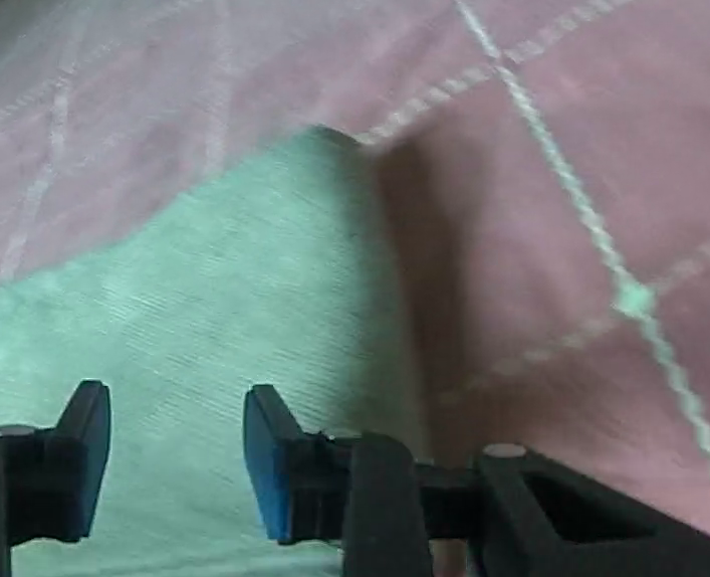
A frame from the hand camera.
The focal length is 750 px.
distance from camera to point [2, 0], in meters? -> Close to 1.177 m.
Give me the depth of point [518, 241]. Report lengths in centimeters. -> 25.3 cm or so.
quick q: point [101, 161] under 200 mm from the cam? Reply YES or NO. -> NO
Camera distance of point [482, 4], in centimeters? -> The camera is 37.9 cm from point [482, 4].
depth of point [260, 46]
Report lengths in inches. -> Looks like 18.7 in.
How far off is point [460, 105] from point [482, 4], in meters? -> That's roughly 0.091 m.
